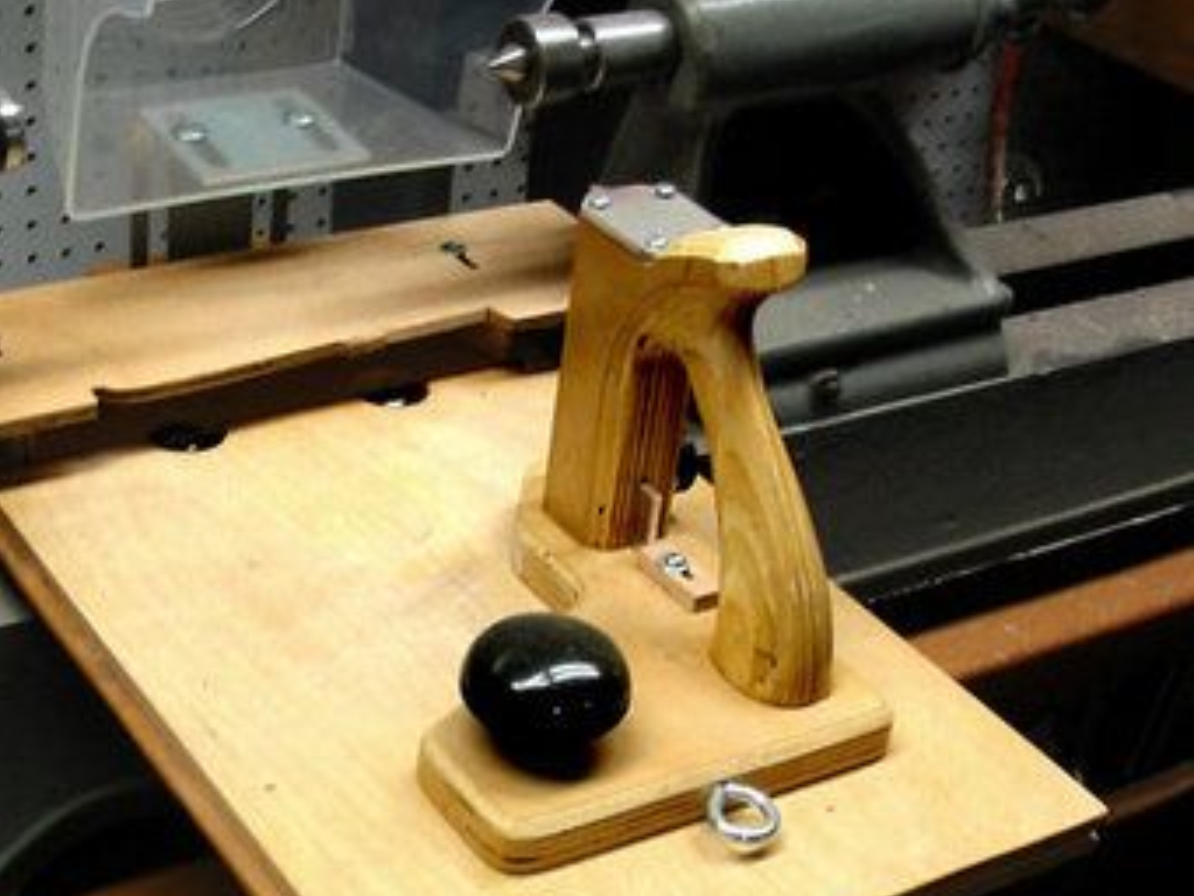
depth of pixel x=817, y=820
Measure in mm. Roughly is fine.
approximately 1117 mm
I need to know which of the plywood edge at pixel x=201, y=323 and the black ball knob is farther from the camera.
the plywood edge
I want to know how far the plywood edge at pixel x=201, y=323 is from the black ball knob at pixel x=544, y=687. Measure in mm. Roughly is fine.
approximately 323 mm
how far is the lever handle at pixel x=642, y=435 from the plywood platform at pixel x=344, y=687 in real life
Measure in mm. Roughly is fine.
approximately 161 mm
I'd like the distance from the camera to pixel x=295, y=579. Measure in mm. Roughly is fine.
approximately 1207 mm
From the camera, how far is the lever handle at pixel x=642, y=435 (mm)? Roughly is fine.
approximately 1208 mm
For this image, determine the depth of pixel x=183, y=740. Measure in mm. Roughly is fine.
approximately 1116 mm
